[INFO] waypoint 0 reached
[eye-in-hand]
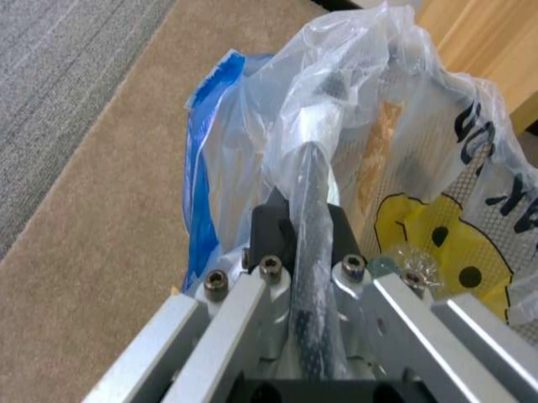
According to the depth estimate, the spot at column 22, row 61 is 533 mm from the camera.
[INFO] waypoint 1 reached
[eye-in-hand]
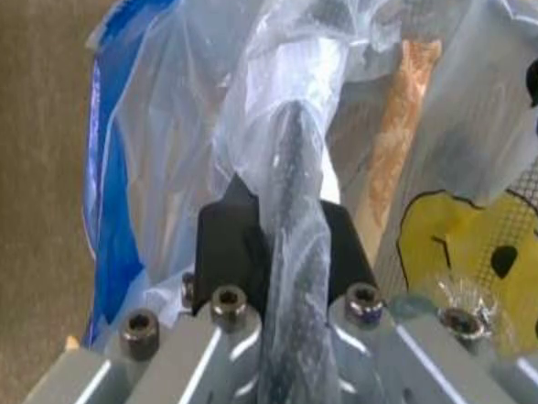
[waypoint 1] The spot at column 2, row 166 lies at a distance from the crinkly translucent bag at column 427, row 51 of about 498 mm.
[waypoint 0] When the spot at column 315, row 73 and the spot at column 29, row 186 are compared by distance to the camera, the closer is the spot at column 315, row 73.
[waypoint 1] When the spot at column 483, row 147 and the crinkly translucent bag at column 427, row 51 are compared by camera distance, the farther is the spot at column 483, row 147.
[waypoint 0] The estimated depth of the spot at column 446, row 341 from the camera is 66 mm.
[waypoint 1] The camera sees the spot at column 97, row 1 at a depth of 644 mm.
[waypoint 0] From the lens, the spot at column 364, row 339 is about 90 mm away.
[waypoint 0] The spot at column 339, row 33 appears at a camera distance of 136 mm.
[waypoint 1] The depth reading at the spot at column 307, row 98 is 108 mm.
